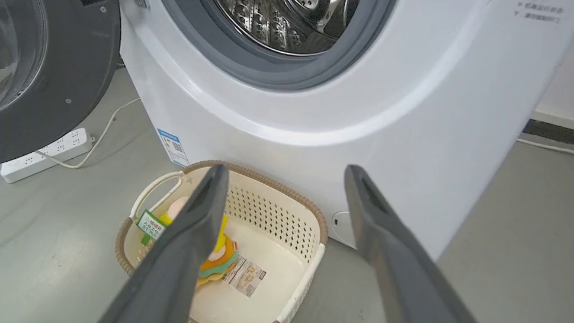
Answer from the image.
Question: Distance from pixel (141, 31) to the washing machine at (374, 93) in centimeters?
Answer: 38.1 cm

Question: How far is the washing machine at (374, 93) from where the picture was taken in centimeters?
Answer: Estimated at 32.5 cm.

Question: What's the distance to pixel (335, 154) from the camera position in centimeters?
Answer: 39.5 cm, roughly.

Question: Tell me if pixel (141, 31) is nearer to the camera than 99 cm.
Answer: Yes.

Question: Which object has the greater depth, pixel (108, 198) or pixel (462, 245)?
Answer: Pixel (108, 198).

Question: distance from camera to pixel (38, 220) in centimeters?
Answer: Somewhere near 66.7 cm.

